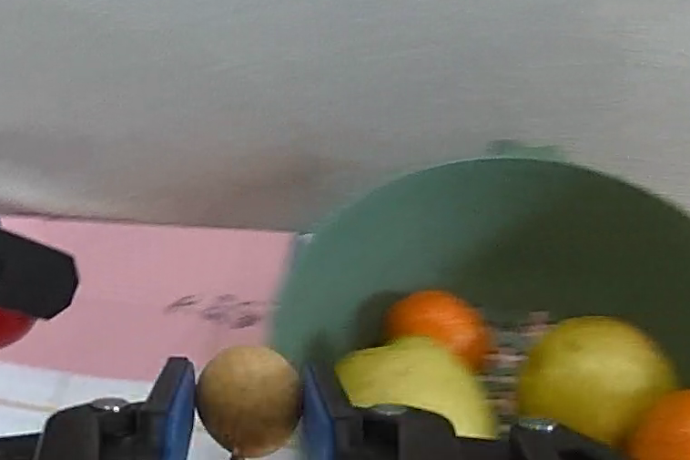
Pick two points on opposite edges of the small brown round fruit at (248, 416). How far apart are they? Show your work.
Physical size ≈ 2.4 cm
Edges: (248, 345), (248, 459)
Size in pixels = 459 - 345 = 114 px
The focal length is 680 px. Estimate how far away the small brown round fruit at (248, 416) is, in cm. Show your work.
Distance = focal length × physical size / size in pixels = 680 × 2.4 / 114 = 14.3 cm
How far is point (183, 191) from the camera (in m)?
0.397
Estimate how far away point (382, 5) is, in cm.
33.3
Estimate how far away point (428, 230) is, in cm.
29.3
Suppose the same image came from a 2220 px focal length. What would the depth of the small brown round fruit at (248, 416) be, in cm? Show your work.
Distance = focal length × physical size / size in pixels = 2220 × 2.4 / 114 = 46.7 cm
